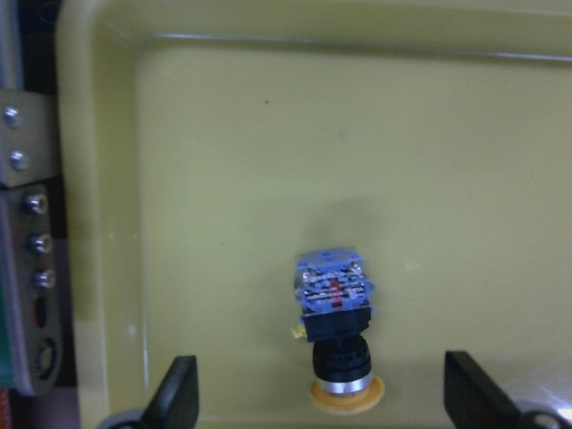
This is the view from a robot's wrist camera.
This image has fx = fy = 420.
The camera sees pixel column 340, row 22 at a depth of 20.1 cm.
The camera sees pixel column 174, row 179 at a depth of 23.0 cm.
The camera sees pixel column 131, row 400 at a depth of 23.7 cm.
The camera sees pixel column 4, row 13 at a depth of 16.2 cm.
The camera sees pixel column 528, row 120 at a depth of 23.0 cm.
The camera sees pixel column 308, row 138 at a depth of 22.8 cm.
